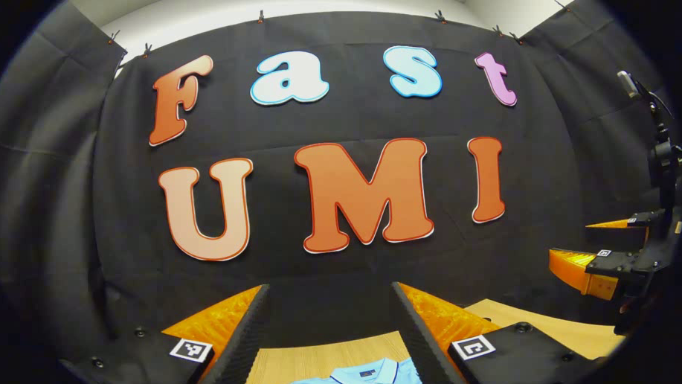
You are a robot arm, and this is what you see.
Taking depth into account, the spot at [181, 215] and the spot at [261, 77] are 537 millimeters apart.
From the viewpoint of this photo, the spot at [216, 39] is 617 millimeters away.
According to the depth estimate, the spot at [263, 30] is 636 millimeters from the camera.
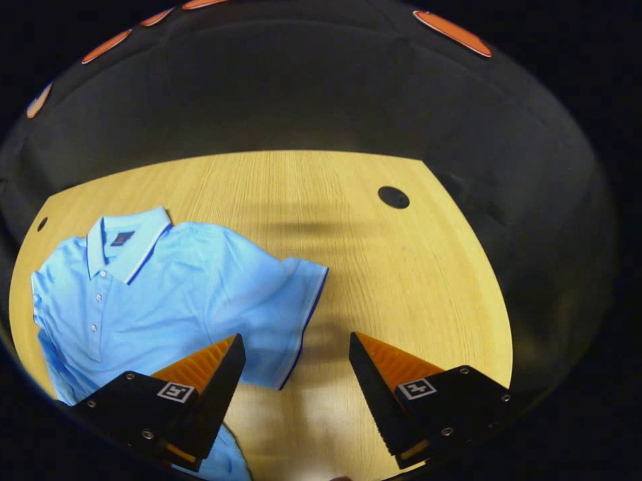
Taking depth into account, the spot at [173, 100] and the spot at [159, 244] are 256 millimeters apart.
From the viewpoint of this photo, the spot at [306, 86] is 232 millimeters away.
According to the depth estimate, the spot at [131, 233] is 205 millimeters from the camera.
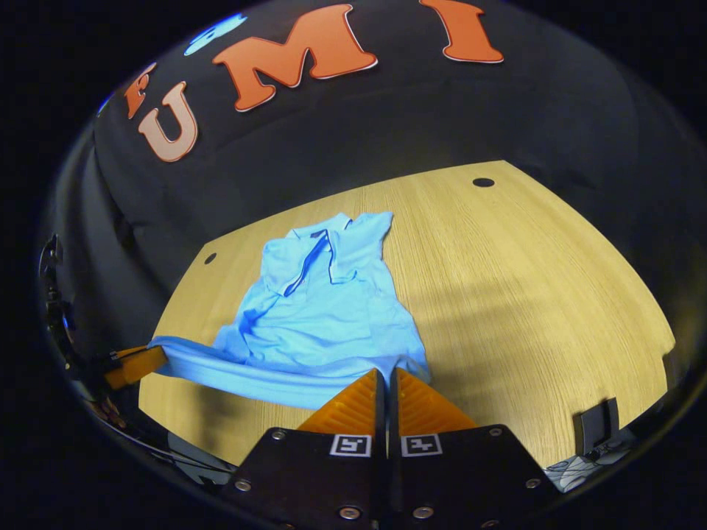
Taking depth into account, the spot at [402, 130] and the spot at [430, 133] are 72 millimeters apart.
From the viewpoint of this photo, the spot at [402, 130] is 483 millimeters away.
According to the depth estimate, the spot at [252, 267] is 518 millimeters from the camera.
